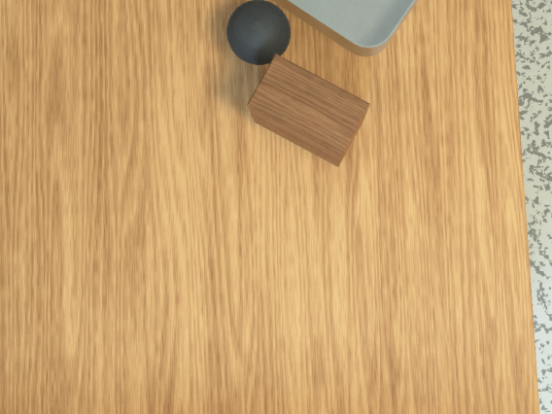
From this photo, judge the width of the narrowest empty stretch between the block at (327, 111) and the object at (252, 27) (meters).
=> 0.010 m
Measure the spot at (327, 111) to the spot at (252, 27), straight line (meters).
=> 0.105 m
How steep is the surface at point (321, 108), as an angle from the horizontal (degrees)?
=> 0 degrees
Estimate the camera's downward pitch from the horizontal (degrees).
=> 85 degrees
